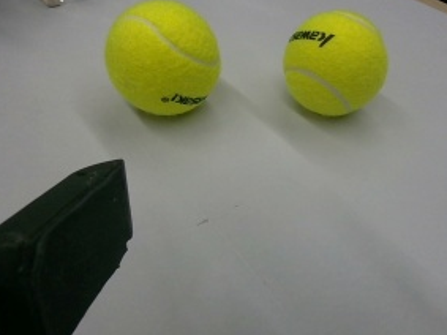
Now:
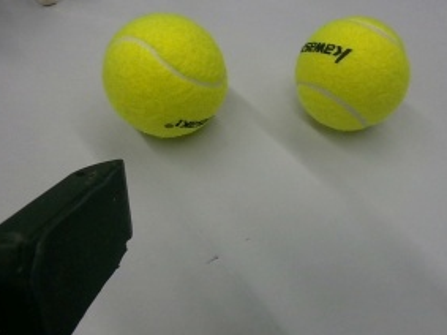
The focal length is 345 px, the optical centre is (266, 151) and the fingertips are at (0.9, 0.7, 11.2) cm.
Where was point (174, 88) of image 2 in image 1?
[172, 61]
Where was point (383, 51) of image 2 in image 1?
[362, 37]
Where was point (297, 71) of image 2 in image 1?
[285, 60]
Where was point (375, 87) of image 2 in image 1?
[355, 69]
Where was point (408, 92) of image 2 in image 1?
[386, 79]
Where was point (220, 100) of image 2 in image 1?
[213, 80]
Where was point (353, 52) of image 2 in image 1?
[335, 37]
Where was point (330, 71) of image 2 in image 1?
[315, 55]
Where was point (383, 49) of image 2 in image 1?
[362, 35]
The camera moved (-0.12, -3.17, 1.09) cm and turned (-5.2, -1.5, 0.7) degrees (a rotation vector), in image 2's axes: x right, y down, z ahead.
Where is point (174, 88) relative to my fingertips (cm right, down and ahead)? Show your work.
Match in image 1: (172, 61)
Lens distortion: small
Without the rotation = (172, 61) rotated by (5.2, 1.5, -0.7) degrees = (178, 29)
Parallax in y = 29 - 88 = -59 px
Pixels from centre = 29 - 151 = -122 px
Depth = (focal length × move down - pixels from centre × move ahead) / parallax = (345 × (-3.17) - (-122) × 1.09) / (-59) = (-1093.65 - (-132.98)) / (-59) = -960.67 / (-59) = 16.3 cm
Right of the camera = (x - centre x) × depth / focal length = (174 - 266) × 16.3 / 345 = -4.3 cm
Down from the camera = (y - centre y) × depth / focal length = (88 - 151) × 16.3 / 345 = -3.0 cm
Offset = (right, down, depth) - fingertips = (-4.3, -3.0, 16.3) - (0.9, 0.7, 11.2) = (-5.2, -3.7, 5.1) cm
Between the fingers? no
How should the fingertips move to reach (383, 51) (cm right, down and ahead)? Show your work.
Match in image 1: (362, 37)
Lens distortion: small
Without the rotation = (362, 37) rotated by (5.2, 1.5, -0.7) degrees = (374, -1)
Parallax in y = -1 - 51 = -52 px
Pixels from centre = -1 - 151 = -152 px
Depth = (focal length × move down - pixels from centre × move ahead) / parallax = (345 × (-3.17) - (-152) × 1.09) / (-52) = (-1093.65 - (-165.68)) / (-52) = -927.97 / (-52) = 17.8 cm
Right of the camera = (x - centre x) × depth / focal length = (383 - 266) × 17.8 / 345 = 6.0 cm
Down from the camera = (y - centre y) × depth / focal length = (51 - 151) × 17.8 / 345 = -5.2 cm
Offset = (right, down, depth) - fingertips = (6.0, -5.2, 17.8) - (0.9, 0.7, 11.2) = (5.1, -5.9, 6.6) cm
Between the fingers? no
